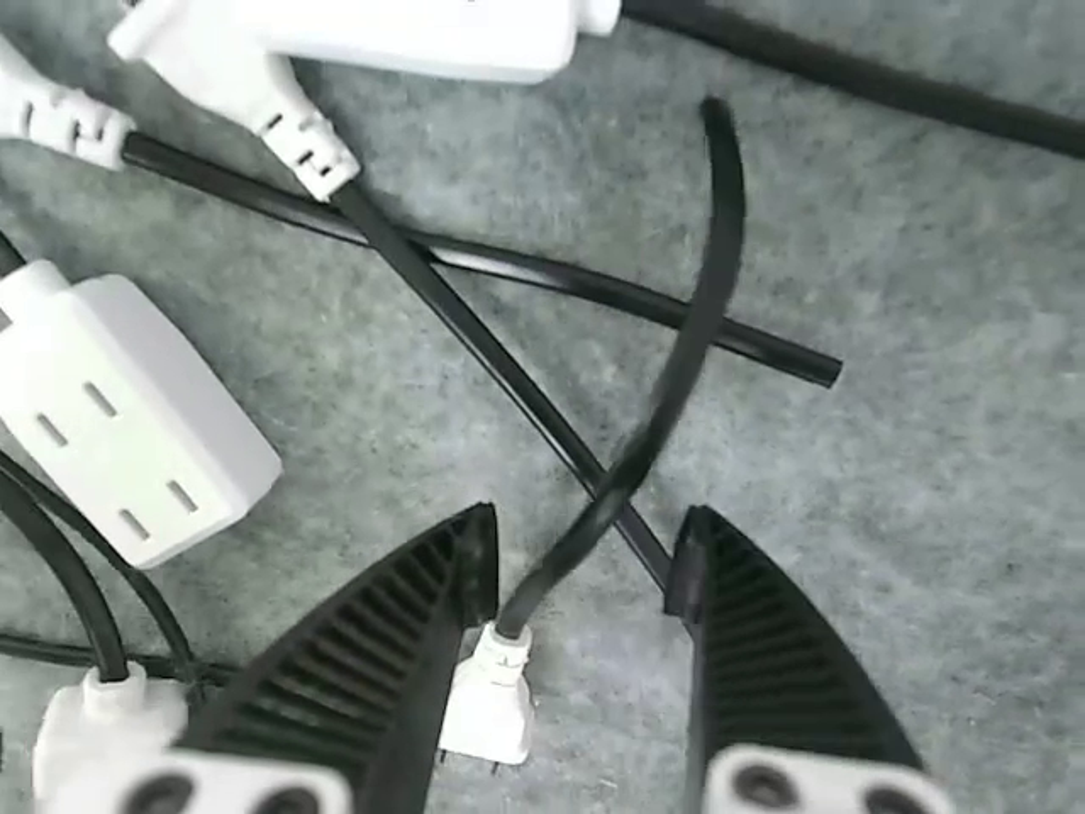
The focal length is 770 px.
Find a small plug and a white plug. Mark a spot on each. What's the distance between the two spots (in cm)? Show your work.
Small plug: at (46, 114), depth ≈ 12.8 cm
White plug: at (111, 399), depth ≈ 13.6 cm
Gap across the image ≈ 4.8 cm
Depth gap = 13.6 - 12.8 = 0.8 cm
Straight-line distance = √(gap across the image² + depth gap²) = √(4.8² + 0.8²) = 4.9 cm
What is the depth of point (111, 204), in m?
0.144
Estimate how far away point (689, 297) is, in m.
0.144
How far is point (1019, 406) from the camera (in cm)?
15.0
